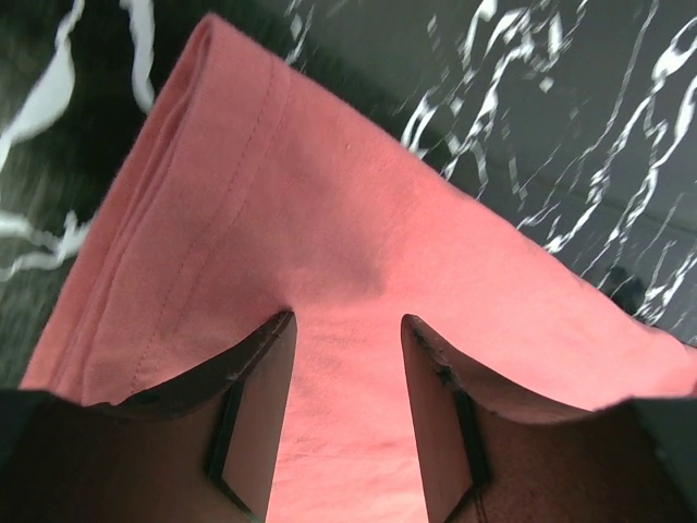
Of pixel (216,446) and pixel (502,252), which sits deeper in the scene?
Answer:
pixel (502,252)
From the camera, how far is pixel (535,77)? [inches]
Answer:
6.4 inches
Which of the two, pixel (59,372) or pixel (362,356), is further from the camera?
Answer:
pixel (362,356)
